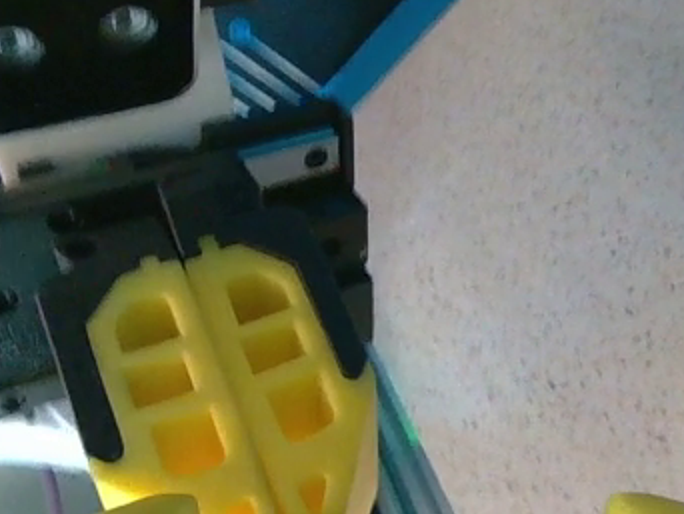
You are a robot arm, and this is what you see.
1. Find the depth of the surface at 527,305. Tell me briefly.
Roughly 0.453 metres from the viewpoint.
2. What's the distance from my viewpoint to the surface at 103,285? Tell me briefly.
Roughly 0.147 metres.
3. which of the surface at 283,69 and the surface at 355,413 does the camera see from farther away
Tell me briefly.
I'd go with the surface at 283,69.
4. Could you tell me how far apart the surface at 355,413 and the surface at 283,69 really are? Tell me briefly.
Roughly 0.598 metres.
5. depth from camera for the surface at 15,217
Tell me briefly.
0.155 metres or so.
6. Need depth of the surface at 71,43 from the camera. Tell me briefly.
Close to 0.136 metres.
7. Give me the range from the camera to the surface at 47,157. Tell me briefly.
Roughly 0.171 metres.
